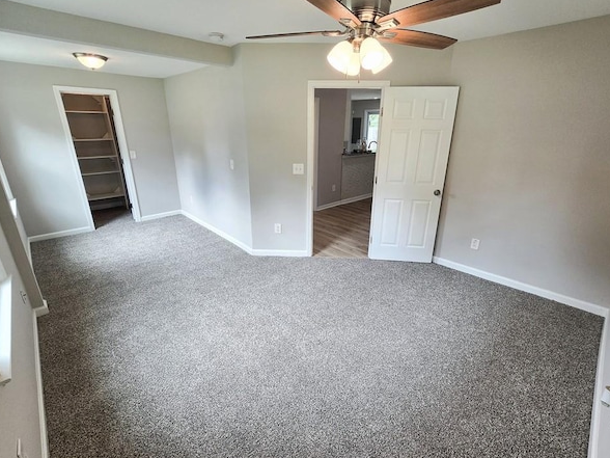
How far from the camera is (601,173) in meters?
2.27

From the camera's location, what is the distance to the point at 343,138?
5.48 metres

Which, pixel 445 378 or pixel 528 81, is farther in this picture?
pixel 528 81

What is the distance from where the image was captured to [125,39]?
2.38 m

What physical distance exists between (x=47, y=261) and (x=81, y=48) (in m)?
2.43

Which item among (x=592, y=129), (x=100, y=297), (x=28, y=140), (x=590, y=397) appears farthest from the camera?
(x=28, y=140)

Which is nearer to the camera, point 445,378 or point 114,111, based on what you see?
point 445,378

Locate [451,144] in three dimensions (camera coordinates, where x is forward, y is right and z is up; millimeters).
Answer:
(2987, 1537, 879)

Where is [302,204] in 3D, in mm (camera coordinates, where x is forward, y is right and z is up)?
(3464, -28, 300)

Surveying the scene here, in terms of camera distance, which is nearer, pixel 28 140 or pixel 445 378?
pixel 445 378

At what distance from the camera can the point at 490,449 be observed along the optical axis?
4.93ft

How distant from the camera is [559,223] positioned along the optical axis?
8.36ft

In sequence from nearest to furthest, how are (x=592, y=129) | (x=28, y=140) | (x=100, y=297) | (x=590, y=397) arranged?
1. (x=590, y=397)
2. (x=592, y=129)
3. (x=100, y=297)
4. (x=28, y=140)

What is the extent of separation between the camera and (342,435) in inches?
62.2

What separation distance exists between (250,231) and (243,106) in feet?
4.79

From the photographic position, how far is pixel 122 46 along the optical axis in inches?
93.7

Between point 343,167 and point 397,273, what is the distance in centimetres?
305

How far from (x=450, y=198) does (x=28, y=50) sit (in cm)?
465

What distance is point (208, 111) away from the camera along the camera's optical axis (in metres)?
3.78

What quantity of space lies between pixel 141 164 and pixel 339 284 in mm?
3800

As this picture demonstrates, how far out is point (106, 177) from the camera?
5.53 metres

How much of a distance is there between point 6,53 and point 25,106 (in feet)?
2.44

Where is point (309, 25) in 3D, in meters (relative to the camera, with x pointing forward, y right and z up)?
(2.30, 0.04, 1.64)
